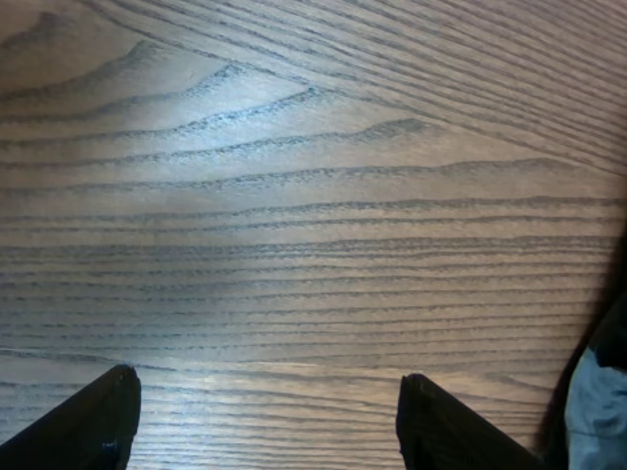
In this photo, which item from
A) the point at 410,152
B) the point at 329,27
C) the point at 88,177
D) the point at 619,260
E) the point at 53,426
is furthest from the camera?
the point at 619,260

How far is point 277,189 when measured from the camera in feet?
0.58

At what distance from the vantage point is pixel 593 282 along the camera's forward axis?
0.27 meters

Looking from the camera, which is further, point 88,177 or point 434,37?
point 434,37

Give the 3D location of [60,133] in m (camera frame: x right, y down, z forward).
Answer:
(-0.088, -0.035, 0.142)

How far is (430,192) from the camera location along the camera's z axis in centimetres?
20.6

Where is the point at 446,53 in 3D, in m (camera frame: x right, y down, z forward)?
(0.057, -0.078, 0.192)

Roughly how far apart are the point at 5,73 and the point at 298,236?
0.12m

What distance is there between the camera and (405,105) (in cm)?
19.0

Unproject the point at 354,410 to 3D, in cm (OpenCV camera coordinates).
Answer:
(2.0, 8.9, 22.2)

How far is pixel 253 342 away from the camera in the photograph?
0.623 feet

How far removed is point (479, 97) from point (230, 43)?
116 millimetres

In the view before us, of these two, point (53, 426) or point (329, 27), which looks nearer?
point (53, 426)

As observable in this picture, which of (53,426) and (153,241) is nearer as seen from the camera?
(53,426)

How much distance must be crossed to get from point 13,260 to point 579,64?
264mm

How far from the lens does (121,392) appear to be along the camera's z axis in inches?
3.24

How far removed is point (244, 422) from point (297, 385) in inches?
1.18

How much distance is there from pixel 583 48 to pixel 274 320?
19.6 centimetres

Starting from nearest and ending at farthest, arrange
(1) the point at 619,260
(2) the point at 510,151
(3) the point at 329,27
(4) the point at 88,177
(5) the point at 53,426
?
(5) the point at 53,426 → (4) the point at 88,177 → (3) the point at 329,27 → (2) the point at 510,151 → (1) the point at 619,260

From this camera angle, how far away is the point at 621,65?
0.23m

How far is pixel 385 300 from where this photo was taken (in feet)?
0.69

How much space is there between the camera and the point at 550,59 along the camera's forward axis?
21.3 centimetres

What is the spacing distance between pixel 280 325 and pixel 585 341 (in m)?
0.20
